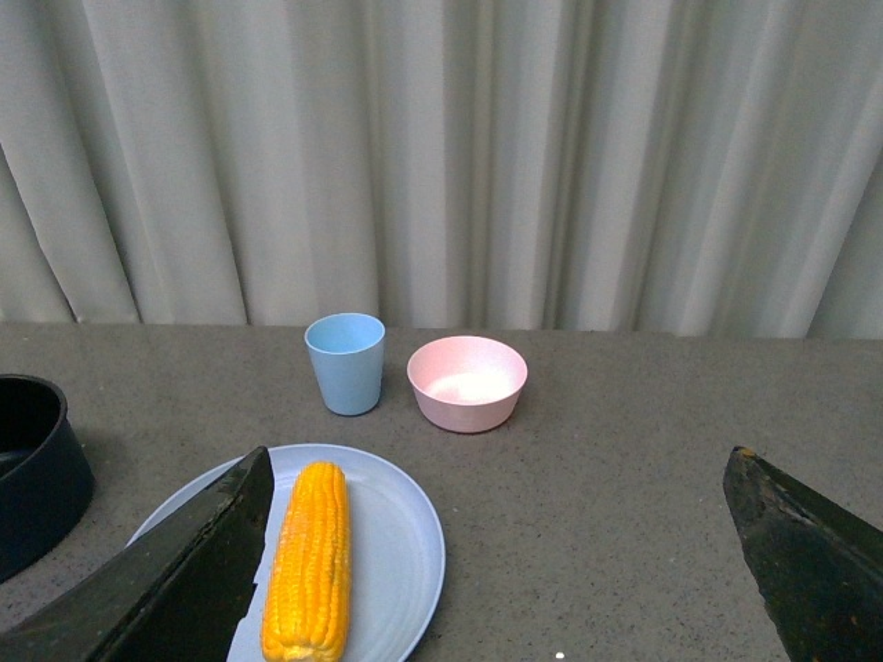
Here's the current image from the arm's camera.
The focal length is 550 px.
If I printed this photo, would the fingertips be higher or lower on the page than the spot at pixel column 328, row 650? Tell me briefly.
In the photo, the fingertips appear higher than the spot at pixel column 328, row 650.

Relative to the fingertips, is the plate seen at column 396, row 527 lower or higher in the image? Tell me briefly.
In the image, the plate seen at column 396, row 527 appears lower than the fingertips.

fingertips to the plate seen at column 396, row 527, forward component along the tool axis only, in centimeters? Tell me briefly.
About 21.6 cm along the axis.

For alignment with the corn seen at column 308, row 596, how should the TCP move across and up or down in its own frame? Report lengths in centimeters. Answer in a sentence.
The gripper should go 8.8 cm to the left and 22.8 cm down.

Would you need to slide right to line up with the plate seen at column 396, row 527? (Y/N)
N

